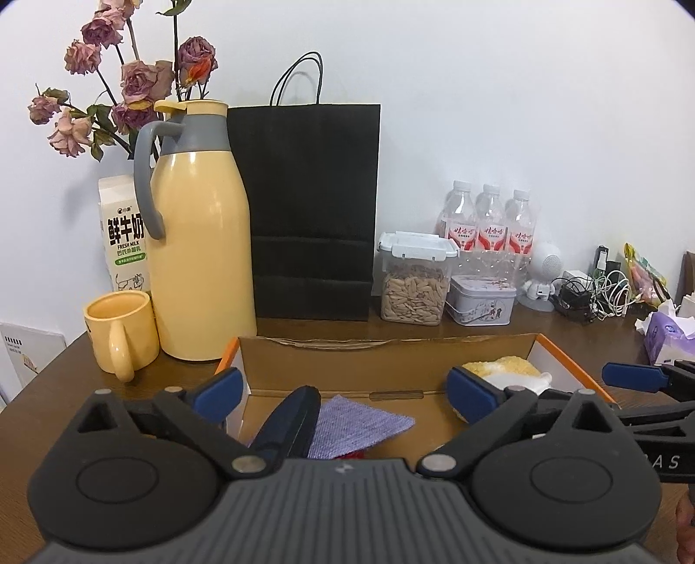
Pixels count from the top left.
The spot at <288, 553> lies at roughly 3.7 cm from the camera.
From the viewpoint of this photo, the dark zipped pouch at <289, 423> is 19.8 cm away.
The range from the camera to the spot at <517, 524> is 3.8 cm.
